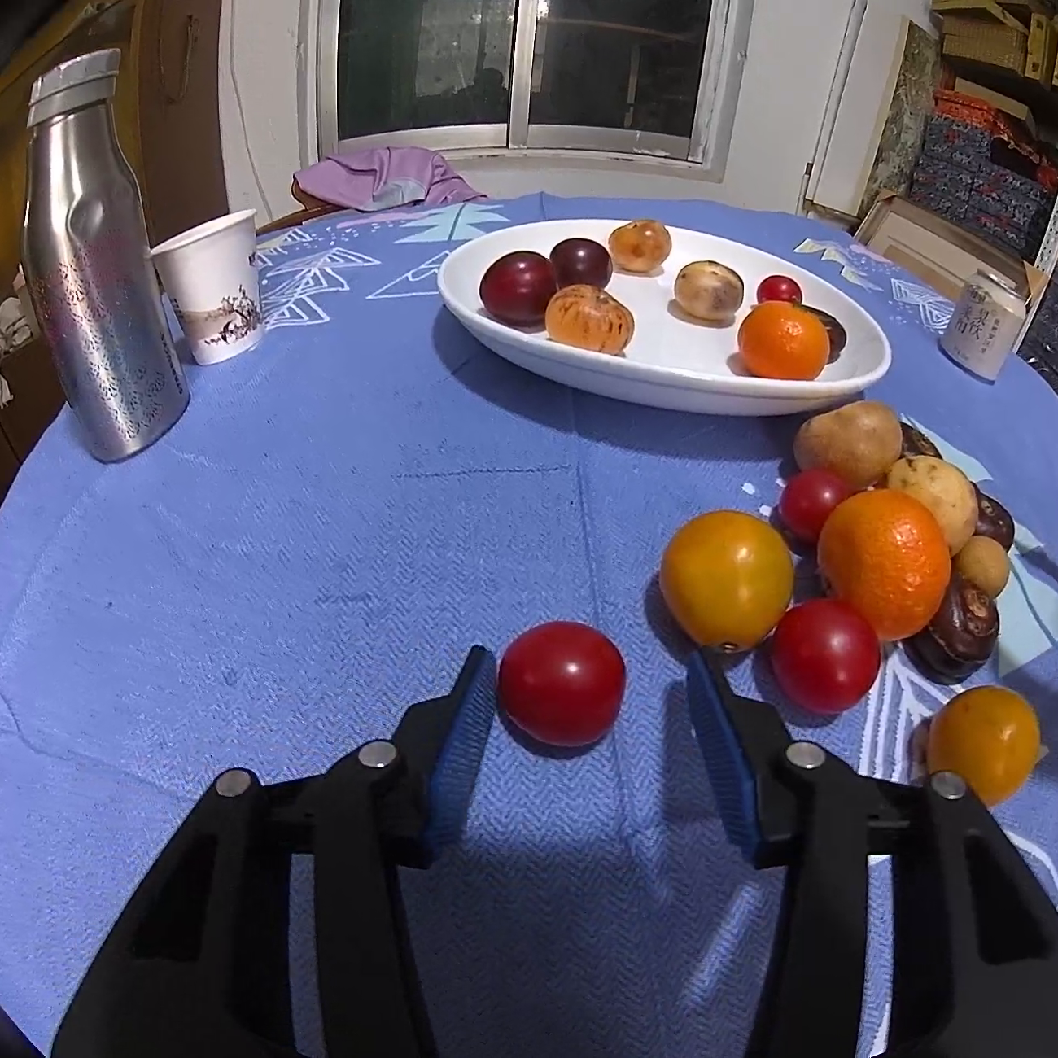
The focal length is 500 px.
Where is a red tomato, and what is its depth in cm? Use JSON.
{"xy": [562, 682], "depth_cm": 10.5}
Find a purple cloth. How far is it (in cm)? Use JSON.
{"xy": [385, 180], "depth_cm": 78.0}
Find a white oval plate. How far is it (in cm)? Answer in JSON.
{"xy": [679, 383], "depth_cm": 17.0}
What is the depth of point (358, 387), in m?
0.214
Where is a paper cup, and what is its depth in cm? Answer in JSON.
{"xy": [210, 286], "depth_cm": 19.5}
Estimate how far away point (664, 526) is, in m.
0.173
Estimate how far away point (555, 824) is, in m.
0.106
